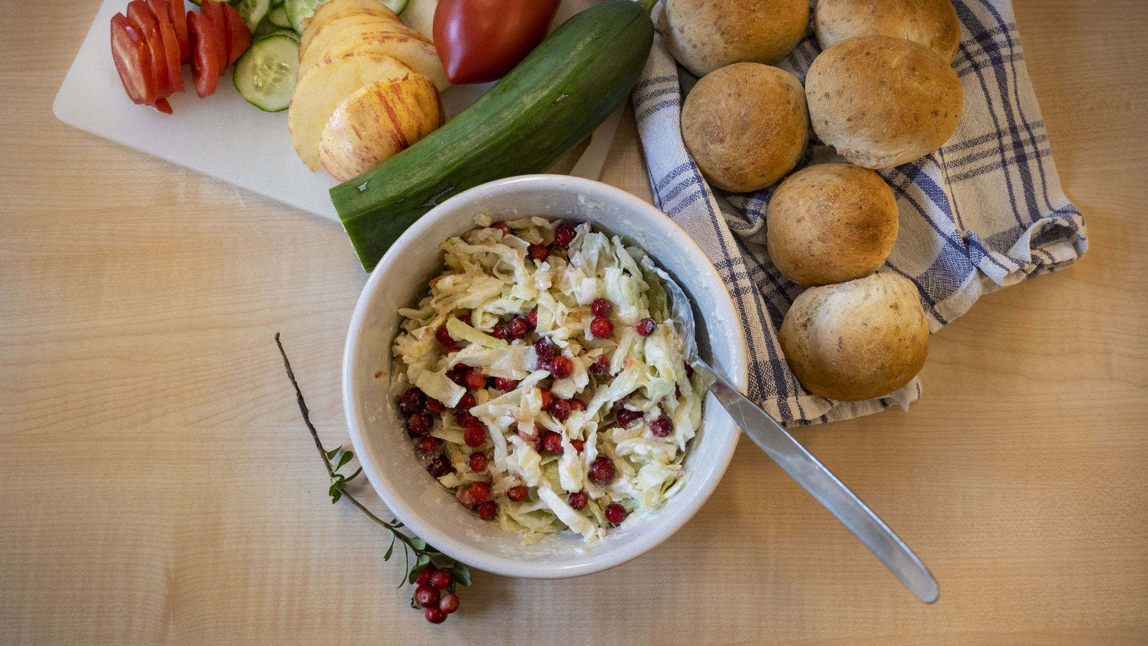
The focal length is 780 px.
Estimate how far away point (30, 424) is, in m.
0.461
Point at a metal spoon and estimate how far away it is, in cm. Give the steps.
Position in the image: (802, 459)
Edges: (655, 268), (933, 602)
Apparent size = √((933 - 655)² + (602 - 268)²) = 435 px
Physical size ≈ 18.8 cm
Distance from the camera = focal length · physical size / apparent size = 780 · 18.8 / 435 = 33.7 cm
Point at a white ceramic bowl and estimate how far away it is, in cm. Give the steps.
Position in the image: (391, 430)
Edges: (426, 541), (632, 195)
Apparent size = √((632 - 426)² + (541 - 195)²) = 403 px
Physical size ≈ 19.7 cm
Distance from the camera = focal length · physical size / apparent size = 780 · 19.7 / 403 = 38.1 cm
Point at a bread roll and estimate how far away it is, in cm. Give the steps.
Position in the image: (857, 337)
Edges: (785, 354), (927, 321)
Apparent size = √((927 - 785)² + (354 - 321)²) = 146 px
Physical size ≈ 7.6 cm
Distance from the camera = focal length · physical size / apparent size = 780 · 7.6 / 146 = 40.6 cm
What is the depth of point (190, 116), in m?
0.474
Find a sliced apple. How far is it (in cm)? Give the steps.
Position in the image: (399, 51)
Edges: (340, 40), (445, 73)
Apparent size = √((445 - 340)² + (73 - 40)²) = 110 px
Physical size ≈ 6.4 cm
Distance from the camera = focal length · physical size / apparent size = 780 · 6.4 / 110 = 45.4 cm
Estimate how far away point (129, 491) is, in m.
0.459
